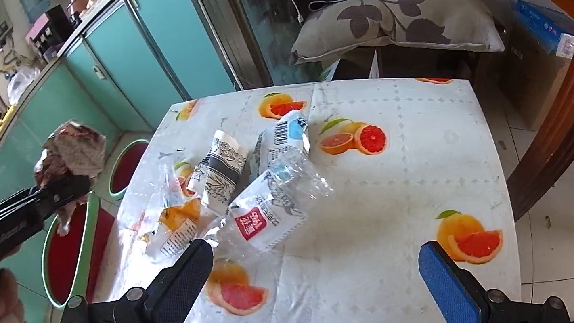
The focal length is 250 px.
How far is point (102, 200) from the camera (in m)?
1.026
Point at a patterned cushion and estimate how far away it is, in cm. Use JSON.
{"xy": [440, 13], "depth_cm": 40.8}
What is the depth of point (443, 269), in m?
0.082
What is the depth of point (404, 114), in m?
0.295
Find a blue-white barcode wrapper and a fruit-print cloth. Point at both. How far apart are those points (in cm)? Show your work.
Blue-white barcode wrapper: at (288, 133), depth: about 28.0 cm
Fruit-print cloth: at (344, 282), depth: about 20.6 cm
Offset across the image: about 15.3 cm
Depth offset = 28.0 - 20.6 = 7.4 cm
Straight-line distance = sqrt(offset across the image^2 + depth offset^2) = sqrt(15.3^2 + 7.4^2) = 17.0 cm
